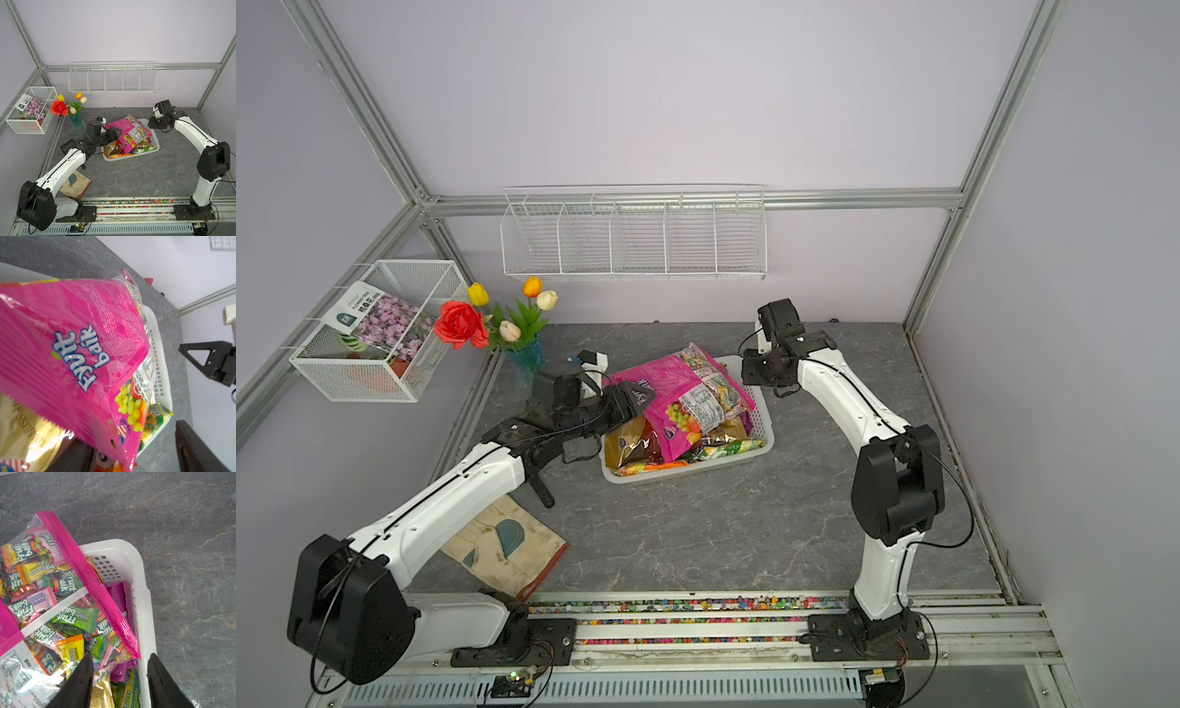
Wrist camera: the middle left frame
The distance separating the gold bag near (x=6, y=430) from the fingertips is 0.11 m.
